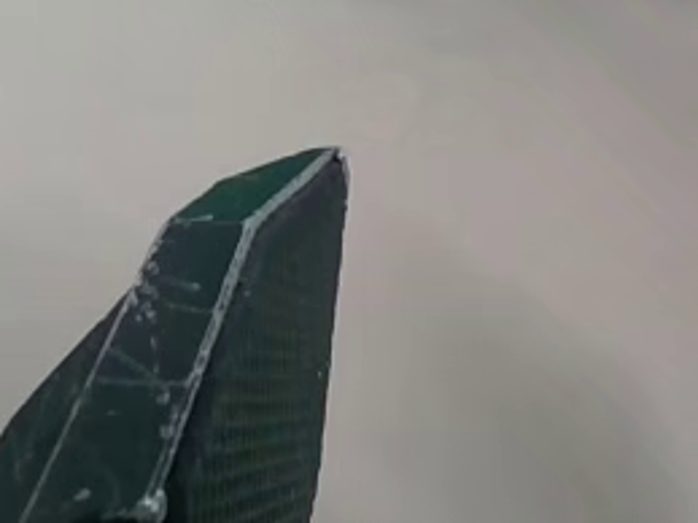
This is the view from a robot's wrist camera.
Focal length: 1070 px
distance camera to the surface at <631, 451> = 14.6cm.
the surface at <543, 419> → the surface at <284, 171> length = 7.3cm.
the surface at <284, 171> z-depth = 9.0cm.
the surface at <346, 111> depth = 20.1cm.
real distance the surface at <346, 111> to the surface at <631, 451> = 8.7cm.
